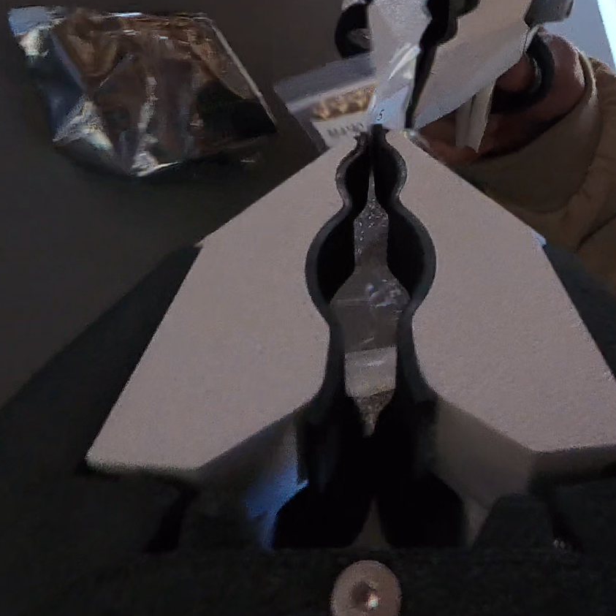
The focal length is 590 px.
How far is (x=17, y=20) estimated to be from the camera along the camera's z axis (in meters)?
0.20

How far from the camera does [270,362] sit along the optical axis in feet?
0.26

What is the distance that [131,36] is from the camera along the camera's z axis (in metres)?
0.21

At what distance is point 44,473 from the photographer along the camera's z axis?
0.236 ft

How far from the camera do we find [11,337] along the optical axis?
0.19 metres

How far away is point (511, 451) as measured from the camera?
6.8cm

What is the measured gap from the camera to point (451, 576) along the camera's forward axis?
0.06 metres

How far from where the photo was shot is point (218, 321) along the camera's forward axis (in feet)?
0.28
